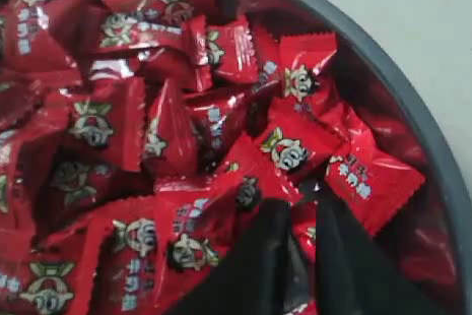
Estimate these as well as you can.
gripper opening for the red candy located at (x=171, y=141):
1.4 cm.
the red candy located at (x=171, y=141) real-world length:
3.0 cm.
